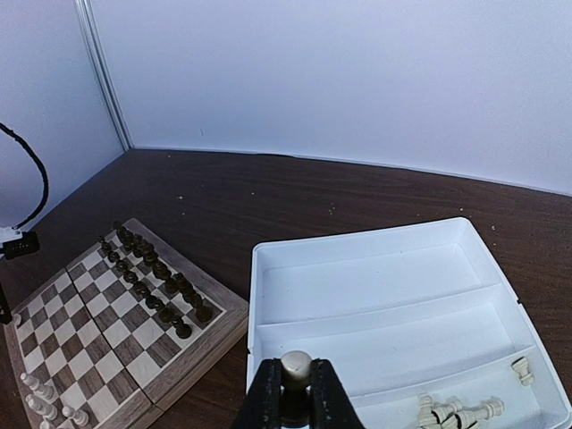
Looking down the gripper's axis, the fingertips are behind the board at (88, 337) by 13.2 cm.
The approach-axis offset between the TCP and the white tray at (412, 308) is 15.2 cm.
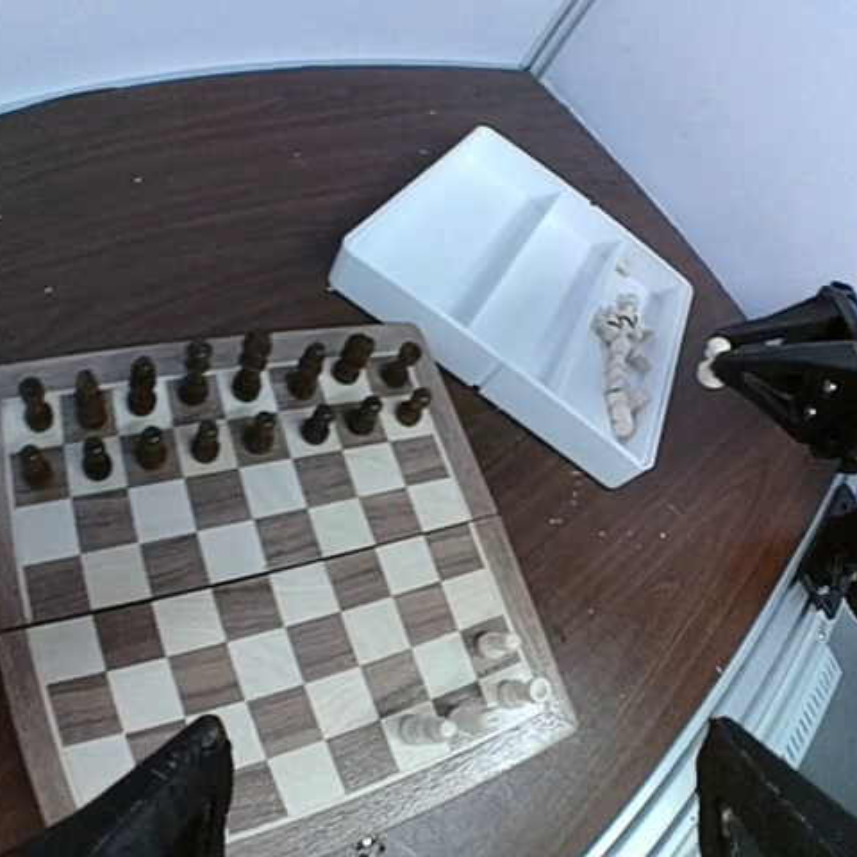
Looking down the gripper's axis, the fingertips are behind the board at (304, 593) by 17.2 cm.
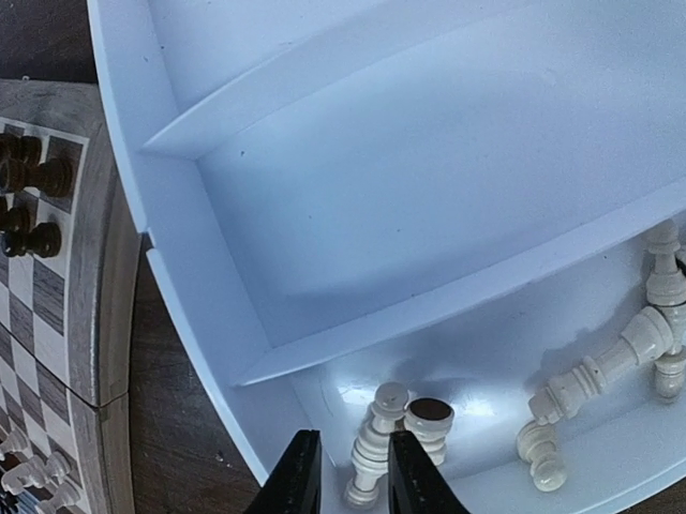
Looking down the gripper's axis, the fingertips are behind the white plastic tray at (356, 177) by 5.4 cm.
